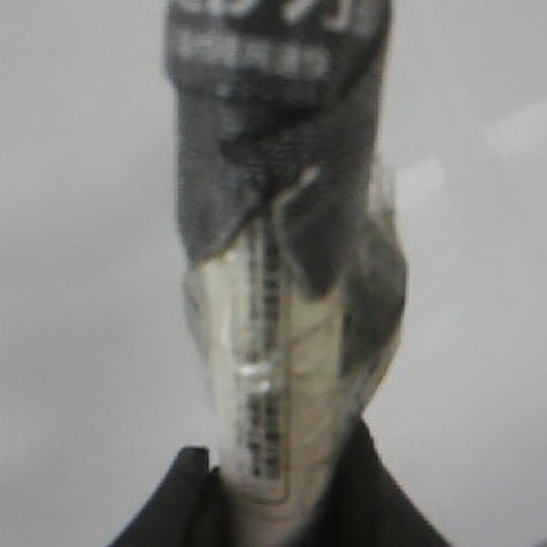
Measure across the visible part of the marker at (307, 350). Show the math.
Physical size ≈ 2.5 cm
Opposite edges: (202, 357), (394, 346)
Size in the image = √((394 - 202)² + (357 - 346)²) = 192 px
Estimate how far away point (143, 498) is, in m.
0.27
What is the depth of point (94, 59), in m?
0.18
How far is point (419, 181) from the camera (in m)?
0.23
